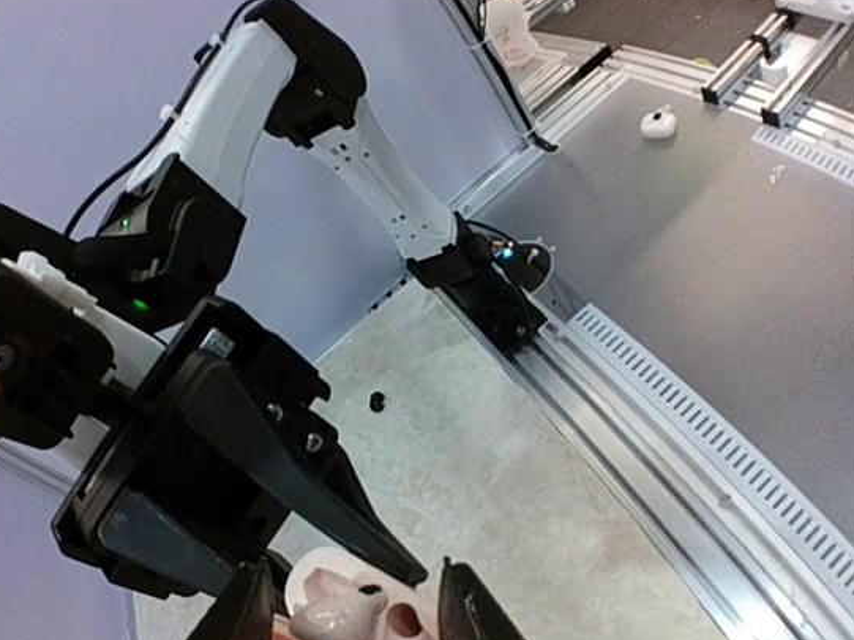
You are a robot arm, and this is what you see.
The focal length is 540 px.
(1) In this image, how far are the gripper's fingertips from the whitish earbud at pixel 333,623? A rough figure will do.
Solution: 0.01 m
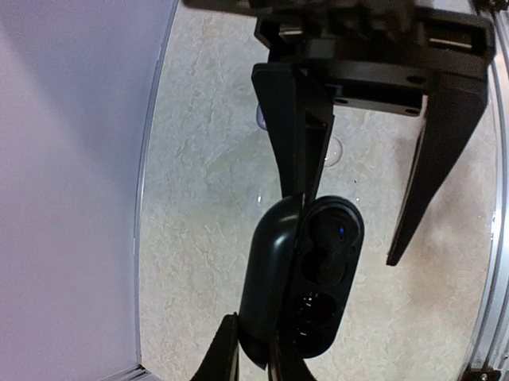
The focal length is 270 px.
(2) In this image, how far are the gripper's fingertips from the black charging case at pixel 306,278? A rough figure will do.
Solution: 0.03 m
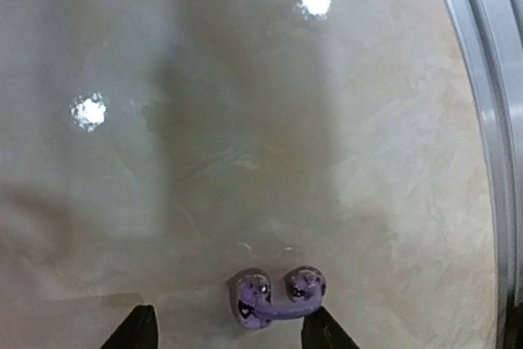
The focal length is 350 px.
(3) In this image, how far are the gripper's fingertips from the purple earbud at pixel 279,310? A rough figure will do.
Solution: 0.02 m
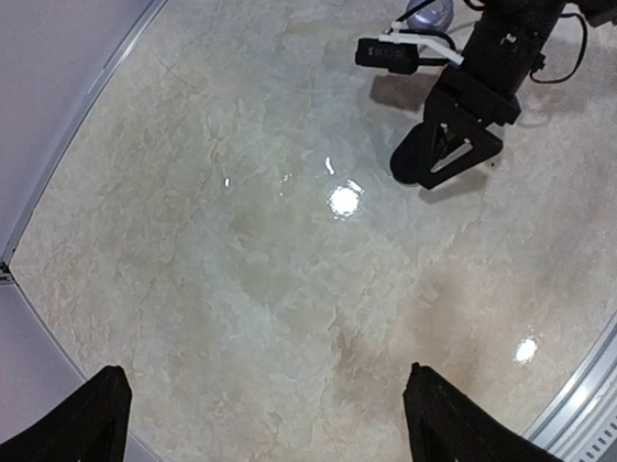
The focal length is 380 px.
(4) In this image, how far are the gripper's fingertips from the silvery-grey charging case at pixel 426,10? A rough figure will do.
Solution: 0.40 m
